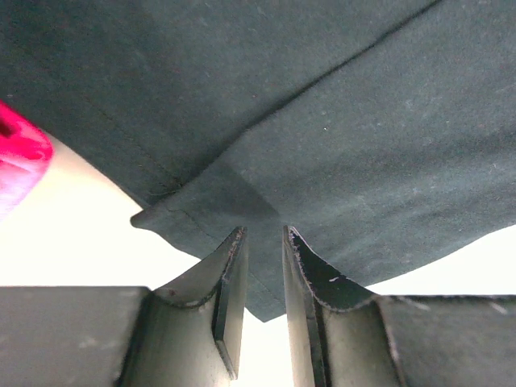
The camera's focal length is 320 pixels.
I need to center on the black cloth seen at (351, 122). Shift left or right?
right

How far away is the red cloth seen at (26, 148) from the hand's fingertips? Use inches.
4.2

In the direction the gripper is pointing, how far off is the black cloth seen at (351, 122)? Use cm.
2.9

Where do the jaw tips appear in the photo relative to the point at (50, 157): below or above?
below

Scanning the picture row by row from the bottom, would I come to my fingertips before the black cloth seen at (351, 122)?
yes

